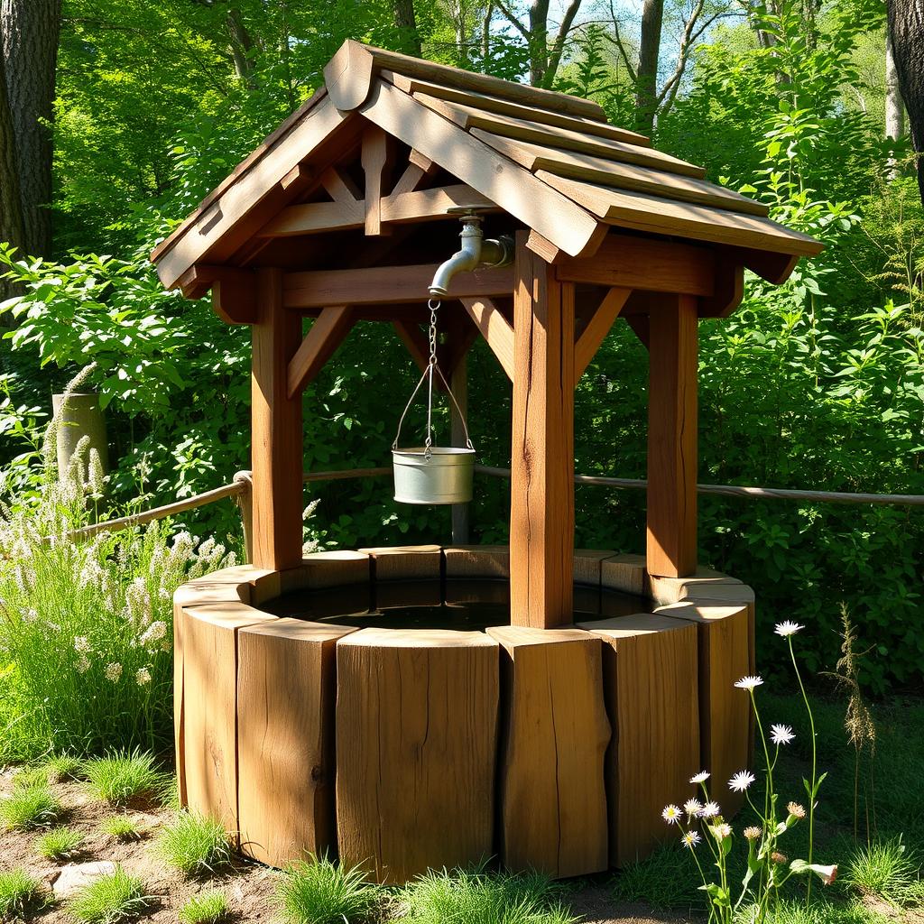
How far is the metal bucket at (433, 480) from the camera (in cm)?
340.8
